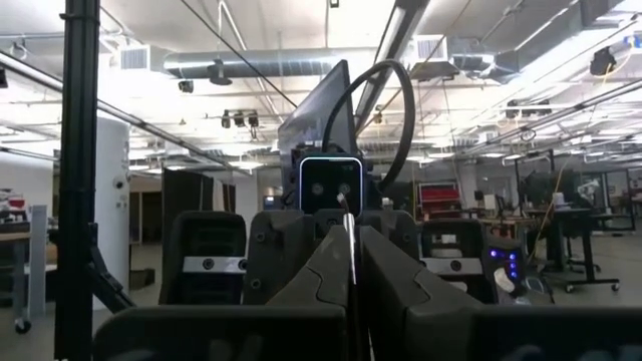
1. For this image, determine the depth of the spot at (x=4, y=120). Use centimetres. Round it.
Estimated at 435 centimetres.
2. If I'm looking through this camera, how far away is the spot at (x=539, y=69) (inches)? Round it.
Roughly 161 inches from the viewpoint.
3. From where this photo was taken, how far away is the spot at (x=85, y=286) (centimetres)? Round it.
The depth is 46 centimetres.
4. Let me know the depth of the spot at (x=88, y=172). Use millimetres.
Estimated at 478 millimetres.
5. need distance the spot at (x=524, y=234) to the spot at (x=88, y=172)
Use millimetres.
I get 4603 millimetres.
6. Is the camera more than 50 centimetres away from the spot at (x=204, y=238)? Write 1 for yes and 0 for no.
0
